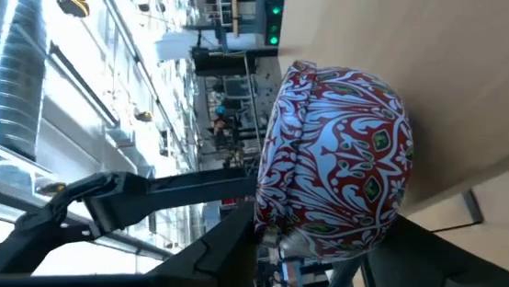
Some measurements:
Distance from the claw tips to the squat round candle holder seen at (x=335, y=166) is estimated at 3.8 cm.
